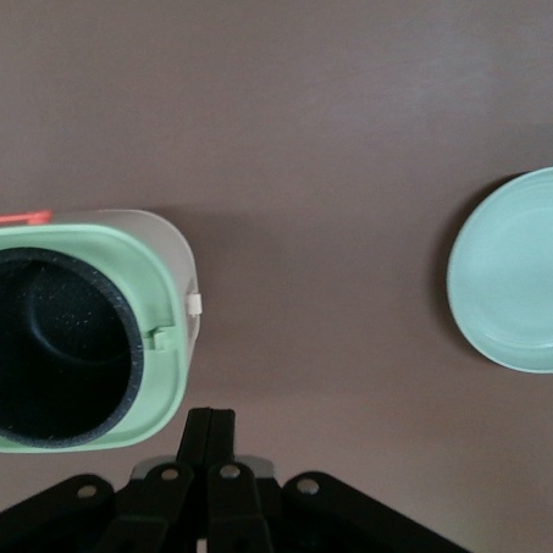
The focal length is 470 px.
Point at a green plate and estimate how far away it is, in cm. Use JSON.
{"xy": [538, 265], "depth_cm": 45.3}
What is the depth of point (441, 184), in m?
0.45
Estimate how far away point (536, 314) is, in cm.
46.3
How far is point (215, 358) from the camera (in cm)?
49.1
